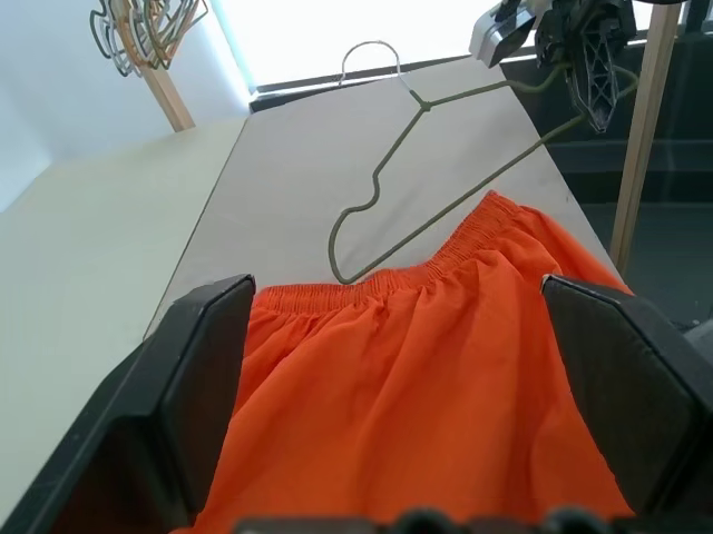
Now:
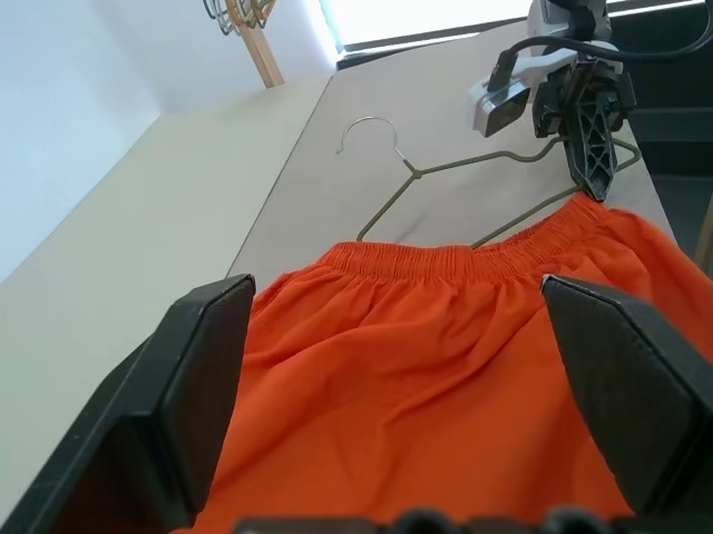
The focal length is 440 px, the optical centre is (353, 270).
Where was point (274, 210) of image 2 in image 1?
[173, 264]
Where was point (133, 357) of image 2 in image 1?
on the gripper
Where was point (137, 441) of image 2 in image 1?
on the gripper
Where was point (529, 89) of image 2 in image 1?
moved
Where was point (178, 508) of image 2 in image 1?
on the gripper
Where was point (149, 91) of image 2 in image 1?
[38, 138]
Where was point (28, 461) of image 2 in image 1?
out of view
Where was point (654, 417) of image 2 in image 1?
on the gripper
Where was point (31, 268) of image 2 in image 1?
out of view
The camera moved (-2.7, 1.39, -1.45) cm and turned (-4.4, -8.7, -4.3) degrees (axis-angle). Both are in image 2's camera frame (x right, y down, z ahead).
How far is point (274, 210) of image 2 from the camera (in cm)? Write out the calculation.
Same point in image 1: (173, 264)
Lens distortion: small
Corrected for the turn = (173, 264) rotated by (4.4, 8.7, 4.3) degrees = (248, 221)
Parallax in x = 248 - 274 = -26 px
Pixels from centre = 248 - 353 = -105 px
Depth = (focal length · move right - pixels from centre · move ahead) / parallax = (440 · (-2.7) - (-105) · (-1.45)) / (-26) = (-1188 - 152.25) / (-26) = -1340.25 / (-26) = 51.5 cm
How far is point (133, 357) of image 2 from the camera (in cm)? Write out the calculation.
Same point in image 1: it moves with the camera, so can't triangulate
Depth by eye ≈ 6.9 cm
